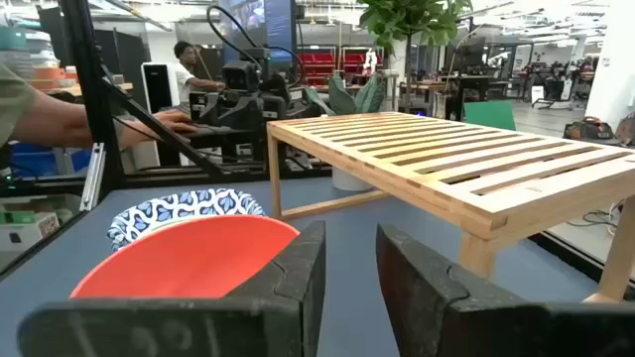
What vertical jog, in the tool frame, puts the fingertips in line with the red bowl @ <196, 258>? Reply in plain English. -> Looking through the wrist camera, the vertical separation between the gripper's forward line and the red bowl @ <196, 258> is 107 millimeters down.
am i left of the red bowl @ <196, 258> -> Nope
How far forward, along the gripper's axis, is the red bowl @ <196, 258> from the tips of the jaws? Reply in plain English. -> The forward distance from the fingertips along the approach axis to the red bowl @ <196, 258> is 145 millimeters.
